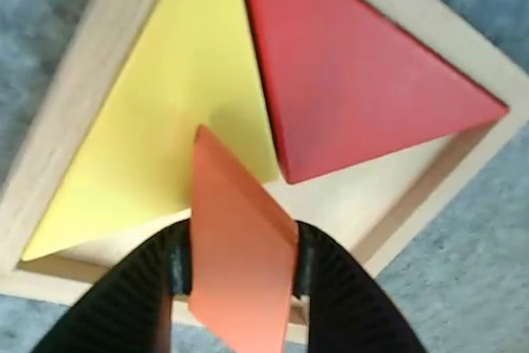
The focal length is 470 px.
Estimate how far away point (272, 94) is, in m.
0.110
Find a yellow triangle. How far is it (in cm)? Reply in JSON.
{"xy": [160, 127], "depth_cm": 10.7}
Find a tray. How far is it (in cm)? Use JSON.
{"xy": [67, 137], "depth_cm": 10.3}
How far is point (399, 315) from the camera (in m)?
0.089
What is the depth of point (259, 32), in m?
0.101
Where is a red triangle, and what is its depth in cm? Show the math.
Position in the image: (348, 73)
Endpoints: (273, 140), (371, 7)
Apparent span = sqrt((371 - 273)**2 + (140 - 7)**2) = 165 px
Actual span ~ 3.9 cm
Depth = focal length * actual span / apparent span = 470 * 3.9 / 165 = 11.1 cm
